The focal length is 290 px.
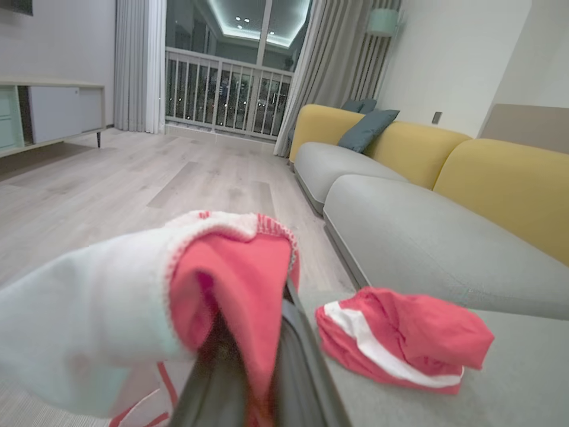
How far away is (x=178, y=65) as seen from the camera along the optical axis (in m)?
3.854

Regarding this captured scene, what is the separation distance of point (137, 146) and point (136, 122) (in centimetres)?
86.5

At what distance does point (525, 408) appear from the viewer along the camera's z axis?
356 millimetres

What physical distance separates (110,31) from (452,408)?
4.059 metres

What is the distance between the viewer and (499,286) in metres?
0.731

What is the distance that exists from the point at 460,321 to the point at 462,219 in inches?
37.19

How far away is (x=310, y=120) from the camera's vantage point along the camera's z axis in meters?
3.033

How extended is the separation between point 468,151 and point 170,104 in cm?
366.5

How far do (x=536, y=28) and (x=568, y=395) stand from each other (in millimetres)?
2343

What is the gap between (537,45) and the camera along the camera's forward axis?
1.913 m

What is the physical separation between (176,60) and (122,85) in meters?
0.845

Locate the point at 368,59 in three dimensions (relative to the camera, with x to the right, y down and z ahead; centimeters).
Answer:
(105.7, -195.0, 384.5)

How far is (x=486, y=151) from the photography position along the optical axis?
1.544 metres

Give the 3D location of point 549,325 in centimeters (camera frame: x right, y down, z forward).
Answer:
(48.6, 20.5, 57.1)

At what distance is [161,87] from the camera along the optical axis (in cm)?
355.3

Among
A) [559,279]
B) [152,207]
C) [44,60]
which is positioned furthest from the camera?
[44,60]

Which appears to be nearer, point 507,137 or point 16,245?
point 16,245

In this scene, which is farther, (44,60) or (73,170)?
(44,60)

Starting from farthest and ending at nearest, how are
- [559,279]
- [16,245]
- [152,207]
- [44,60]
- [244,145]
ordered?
[244,145], [44,60], [152,207], [16,245], [559,279]

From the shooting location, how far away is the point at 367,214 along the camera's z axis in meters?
1.235

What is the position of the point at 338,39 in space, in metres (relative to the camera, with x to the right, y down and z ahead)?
(0.665, -2.161, 3.747)

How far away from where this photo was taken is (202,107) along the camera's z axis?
4107 mm

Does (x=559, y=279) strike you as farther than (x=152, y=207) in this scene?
No
